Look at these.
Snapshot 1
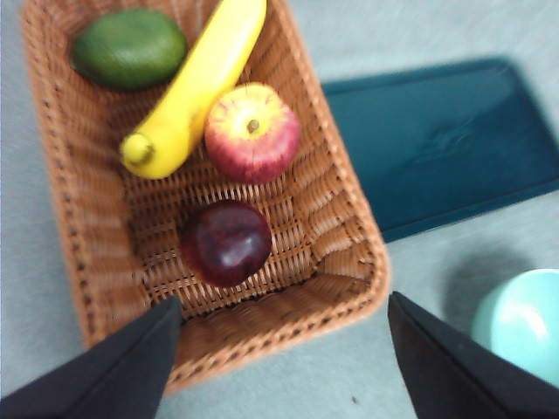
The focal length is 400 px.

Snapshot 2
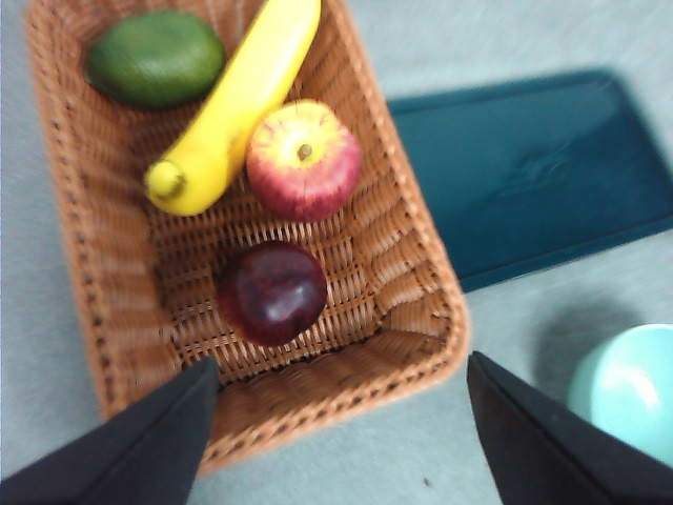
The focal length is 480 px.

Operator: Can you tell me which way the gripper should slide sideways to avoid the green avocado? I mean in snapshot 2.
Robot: right
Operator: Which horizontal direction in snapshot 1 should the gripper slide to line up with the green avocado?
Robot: left
